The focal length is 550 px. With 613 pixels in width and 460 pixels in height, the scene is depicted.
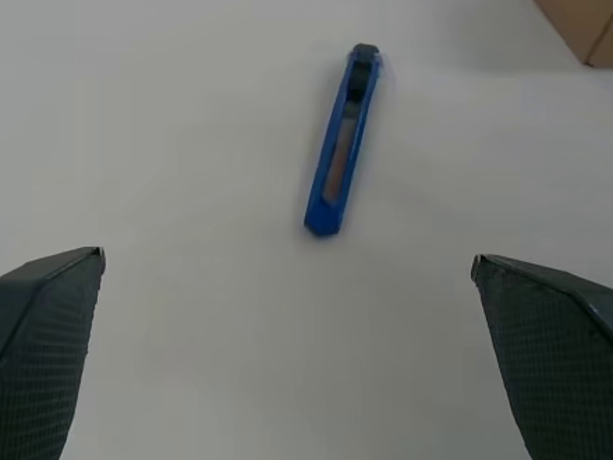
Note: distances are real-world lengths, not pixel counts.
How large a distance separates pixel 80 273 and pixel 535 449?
7.5 cm

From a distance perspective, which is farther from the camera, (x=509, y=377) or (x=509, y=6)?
(x=509, y=6)

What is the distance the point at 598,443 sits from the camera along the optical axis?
0.070 metres

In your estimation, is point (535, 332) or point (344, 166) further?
point (344, 166)

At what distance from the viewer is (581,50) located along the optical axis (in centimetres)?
29.8

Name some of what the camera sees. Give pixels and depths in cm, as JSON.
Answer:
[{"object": "blue cutter", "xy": [342, 141], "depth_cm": 22.9}]

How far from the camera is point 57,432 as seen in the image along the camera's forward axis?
0.074 metres

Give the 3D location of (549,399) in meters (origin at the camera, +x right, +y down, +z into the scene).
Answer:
(0.034, 0.024, 0.080)

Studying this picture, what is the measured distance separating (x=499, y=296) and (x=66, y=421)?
0.242 ft

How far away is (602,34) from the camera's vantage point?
28.4 cm

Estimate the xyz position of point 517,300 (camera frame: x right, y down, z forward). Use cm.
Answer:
(3.4, 1.1, 9.1)

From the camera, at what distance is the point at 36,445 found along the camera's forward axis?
6.7 centimetres

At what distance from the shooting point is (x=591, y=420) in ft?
0.234

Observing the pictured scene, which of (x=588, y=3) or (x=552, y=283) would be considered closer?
(x=552, y=283)

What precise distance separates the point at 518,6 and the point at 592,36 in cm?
5.9

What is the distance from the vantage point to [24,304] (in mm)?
66

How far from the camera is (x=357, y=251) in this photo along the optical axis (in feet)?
0.656

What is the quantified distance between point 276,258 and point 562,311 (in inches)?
4.95
